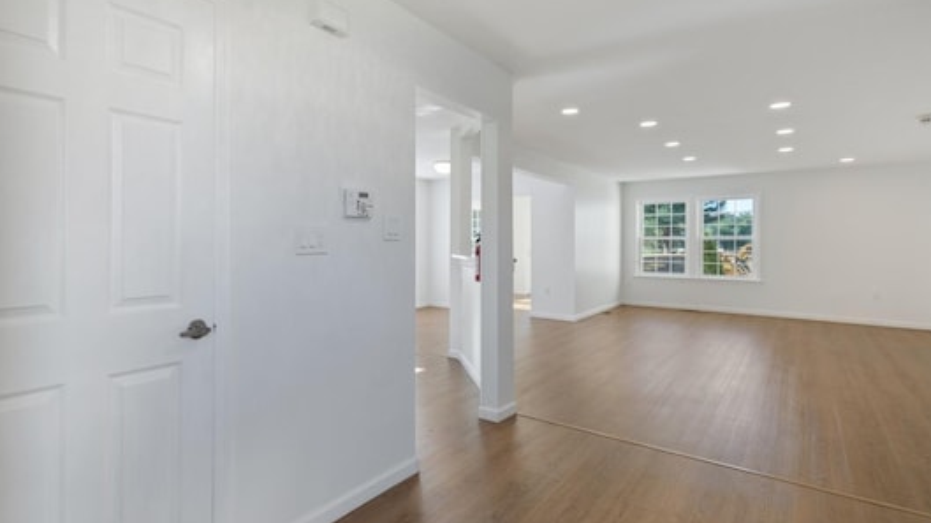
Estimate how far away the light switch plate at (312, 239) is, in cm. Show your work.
Opposite edges: (295, 241), (329, 241)
Real span ≈ 14.3 cm
Apparent span = 329 - 295 = 34 px
Focal length ≈ 480 px
Depth = focal length · real span / apparent span = 480 · 14.3 / 34 = 201.9 cm
